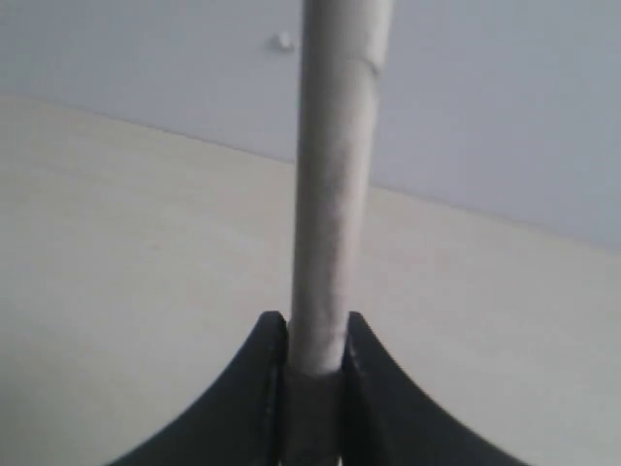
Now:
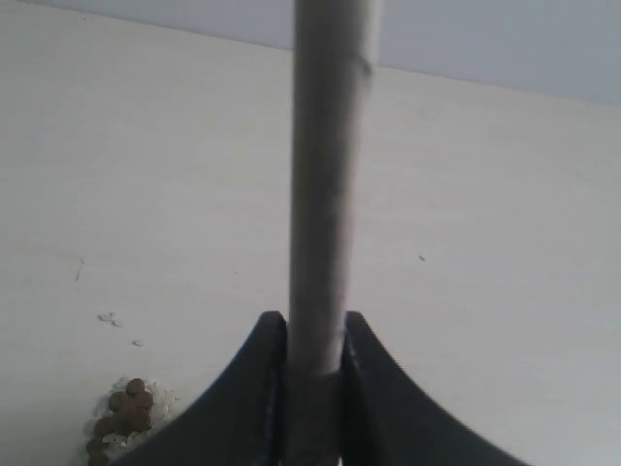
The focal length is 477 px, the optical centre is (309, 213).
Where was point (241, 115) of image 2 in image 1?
[410, 296]
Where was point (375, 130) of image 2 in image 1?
[540, 329]
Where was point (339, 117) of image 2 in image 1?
moved
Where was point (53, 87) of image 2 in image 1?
[264, 253]
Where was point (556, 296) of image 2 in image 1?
out of view
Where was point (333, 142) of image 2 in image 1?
moved
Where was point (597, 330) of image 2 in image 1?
out of view
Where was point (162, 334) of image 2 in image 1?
out of view
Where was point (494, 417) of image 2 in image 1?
out of view
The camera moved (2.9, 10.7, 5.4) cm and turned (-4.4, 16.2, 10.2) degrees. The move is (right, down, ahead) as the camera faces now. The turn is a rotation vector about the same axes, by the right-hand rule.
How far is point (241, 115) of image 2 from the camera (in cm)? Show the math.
Match in image 1: (410, 296)
Lens distortion: small
With the camera's turn undone = (410, 296) rotated by (4.4, -16.2, -10.2) degrees = (283, 251)
Shift in y = 251 − 115 = 136 px
Pixels from centre = 251 − 213 = 38 px
Depth = (focal length × move down − pixels from centre × move ahead) ÷ shift = (477 × 10.7 − 38 × 5.4) ÷ 136 = (5103.9 − 205.2) ÷ 136 = 4898.7 ÷ 136 = 36.0 cm
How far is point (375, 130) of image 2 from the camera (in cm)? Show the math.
Match in image 1: (540, 329)
Lens distortion: small
With the camera's turn undone = (540, 329) rotated by (4.4, -16.2, -10.2) degrees = (400, 255)
Shift in y = 255 − 130 = 125 px
Pixels from centre = 255 − 213 = 42 px
Depth = (focal length × move down − pixels from centre × move ahead) ÷ shift = (477 × 10.7 − 42 × 5.4) ÷ 125 = (5103.9 − 226.8) ÷ 125 = 4877.1 ÷ 125 = 39.0 cm
